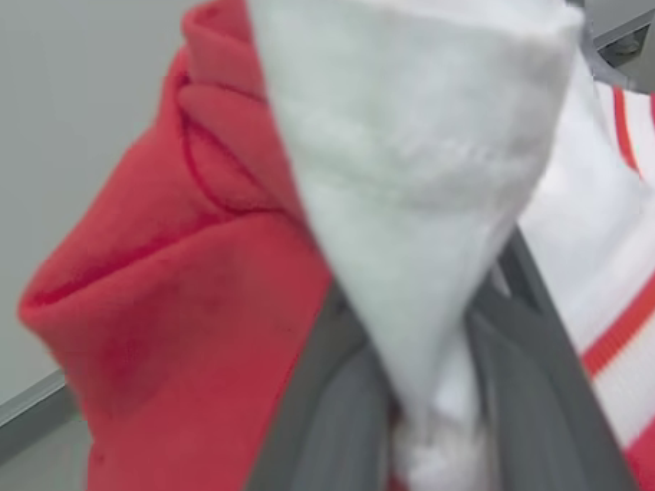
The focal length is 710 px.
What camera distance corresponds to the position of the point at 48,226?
0.60 m

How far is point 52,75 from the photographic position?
53.0 cm

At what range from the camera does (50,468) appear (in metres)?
0.70

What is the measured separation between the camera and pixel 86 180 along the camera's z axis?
0.59m

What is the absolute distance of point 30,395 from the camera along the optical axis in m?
0.68

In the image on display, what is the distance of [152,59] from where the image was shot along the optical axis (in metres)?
0.56

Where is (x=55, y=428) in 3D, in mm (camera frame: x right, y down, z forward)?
(-246, 166, 724)

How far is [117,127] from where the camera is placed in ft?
1.89

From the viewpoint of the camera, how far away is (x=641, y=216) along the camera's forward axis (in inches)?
3.86

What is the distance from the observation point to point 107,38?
533 millimetres
